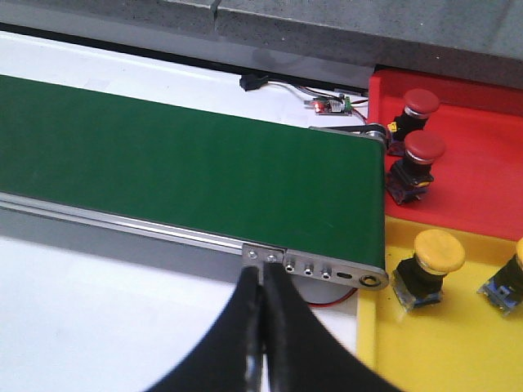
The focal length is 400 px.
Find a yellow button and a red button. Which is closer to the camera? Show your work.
Yellow button: pixel (438, 249), depth ≈ 30.7 cm
Red button: pixel (420, 100), depth ≈ 42.8 cm
Comparison: 30.7 < 42.8
Closer: yellow button
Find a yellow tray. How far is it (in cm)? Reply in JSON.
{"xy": [454, 345], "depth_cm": 33.5}
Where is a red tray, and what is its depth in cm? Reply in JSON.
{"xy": [475, 196], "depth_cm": 44.2}
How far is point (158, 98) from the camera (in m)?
0.546
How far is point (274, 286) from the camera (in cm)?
9.9
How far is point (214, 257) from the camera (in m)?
0.381
